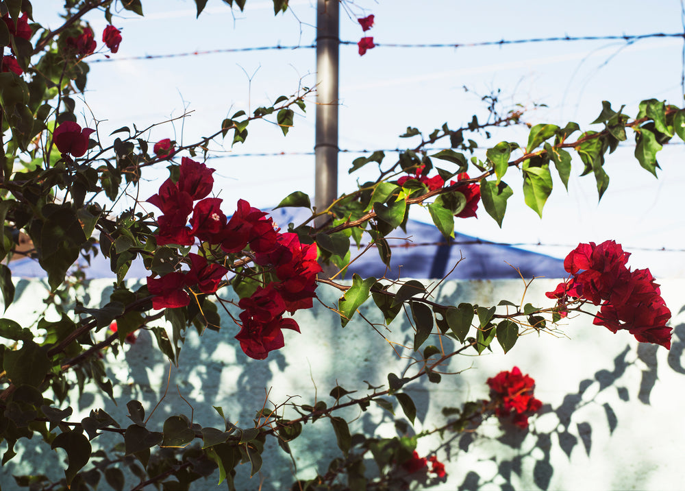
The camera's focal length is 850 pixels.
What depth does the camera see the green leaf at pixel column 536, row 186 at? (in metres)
Estimated at 1.169 metres.
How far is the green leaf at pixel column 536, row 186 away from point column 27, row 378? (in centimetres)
Somewhere around 69.8 centimetres.
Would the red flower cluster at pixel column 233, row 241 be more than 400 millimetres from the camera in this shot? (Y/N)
Y
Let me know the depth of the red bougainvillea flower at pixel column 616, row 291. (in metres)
Roughly 0.966 metres.
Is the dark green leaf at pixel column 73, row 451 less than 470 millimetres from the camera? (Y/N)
N
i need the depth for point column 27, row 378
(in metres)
Close to 0.993 metres.
